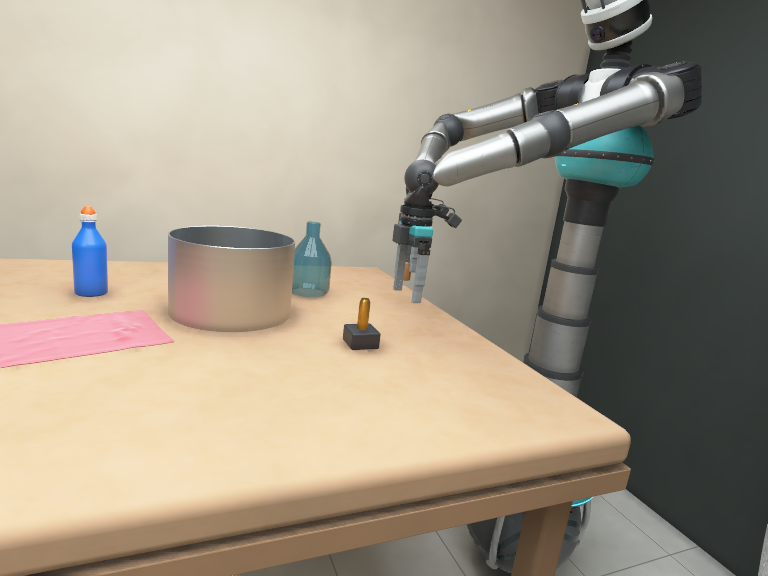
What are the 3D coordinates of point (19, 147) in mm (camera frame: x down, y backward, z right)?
(-419, -1448, -1087)

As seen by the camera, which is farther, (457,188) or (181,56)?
(457,188)

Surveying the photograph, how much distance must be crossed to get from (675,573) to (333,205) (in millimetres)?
1679

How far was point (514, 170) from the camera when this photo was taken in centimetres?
212.7

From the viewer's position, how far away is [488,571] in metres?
1.45

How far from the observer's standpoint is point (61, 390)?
68.6cm

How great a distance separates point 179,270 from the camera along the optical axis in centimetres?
95.4

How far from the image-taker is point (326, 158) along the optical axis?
1802 mm

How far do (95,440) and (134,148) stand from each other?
1.25 m

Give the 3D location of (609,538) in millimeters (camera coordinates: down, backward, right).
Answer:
(849, -1645, 764)

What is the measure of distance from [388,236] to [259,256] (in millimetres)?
1076

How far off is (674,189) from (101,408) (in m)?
1.87

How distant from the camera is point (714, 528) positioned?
1.61 metres

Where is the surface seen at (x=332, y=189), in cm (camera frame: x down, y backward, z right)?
(-37.4, -184.3, -19.6)

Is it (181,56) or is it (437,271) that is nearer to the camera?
(181,56)

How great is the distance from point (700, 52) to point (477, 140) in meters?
0.80

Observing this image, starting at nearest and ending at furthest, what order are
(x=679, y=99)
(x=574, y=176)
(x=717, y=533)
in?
1. (x=679, y=99)
2. (x=574, y=176)
3. (x=717, y=533)

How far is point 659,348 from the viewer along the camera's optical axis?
5.888ft

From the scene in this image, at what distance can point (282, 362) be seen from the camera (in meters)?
0.86

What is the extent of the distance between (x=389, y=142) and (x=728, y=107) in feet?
3.73

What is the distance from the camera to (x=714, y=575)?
153.7cm

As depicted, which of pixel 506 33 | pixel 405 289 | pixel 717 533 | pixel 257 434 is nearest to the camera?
pixel 257 434

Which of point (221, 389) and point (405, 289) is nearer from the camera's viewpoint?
point (221, 389)
